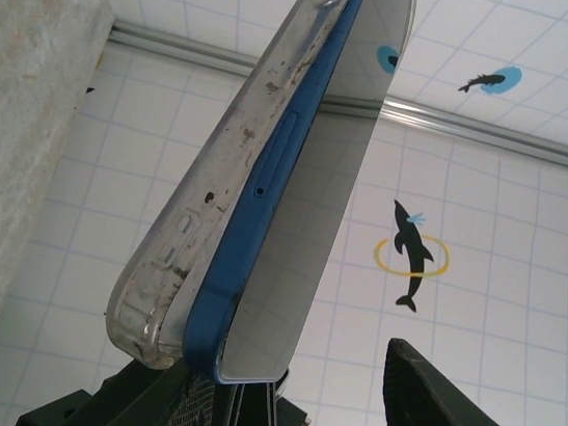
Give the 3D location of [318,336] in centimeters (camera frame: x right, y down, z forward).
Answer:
(5.4, 19.2, 63.0)

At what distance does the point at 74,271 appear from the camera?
59.6 cm

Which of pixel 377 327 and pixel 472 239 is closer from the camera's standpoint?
pixel 377 327

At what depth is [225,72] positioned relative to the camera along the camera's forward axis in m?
0.705

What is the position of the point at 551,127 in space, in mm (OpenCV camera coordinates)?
(482, -154, 717)

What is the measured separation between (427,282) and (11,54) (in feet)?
2.110

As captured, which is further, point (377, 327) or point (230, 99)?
point (230, 99)

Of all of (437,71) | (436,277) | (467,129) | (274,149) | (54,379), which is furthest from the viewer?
(467,129)

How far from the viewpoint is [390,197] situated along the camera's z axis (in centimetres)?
70.9

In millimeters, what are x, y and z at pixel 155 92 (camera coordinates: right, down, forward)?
(-215, -200, 688)

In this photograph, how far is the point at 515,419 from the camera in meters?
0.645

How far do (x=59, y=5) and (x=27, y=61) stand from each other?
0.287 ft

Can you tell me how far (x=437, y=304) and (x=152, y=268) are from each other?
67.4 centimetres

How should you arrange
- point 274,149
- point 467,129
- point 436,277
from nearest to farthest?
point 274,149 < point 436,277 < point 467,129

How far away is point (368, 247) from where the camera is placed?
679 millimetres

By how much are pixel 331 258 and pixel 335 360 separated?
0.523 feet

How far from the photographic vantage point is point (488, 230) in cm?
72.4

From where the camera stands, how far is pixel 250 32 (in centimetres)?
64.9

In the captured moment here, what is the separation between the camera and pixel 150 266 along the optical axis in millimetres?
80

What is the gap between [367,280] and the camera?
665mm

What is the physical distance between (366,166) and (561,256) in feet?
1.326

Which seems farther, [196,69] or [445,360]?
[196,69]

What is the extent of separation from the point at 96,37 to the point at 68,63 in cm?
8.7
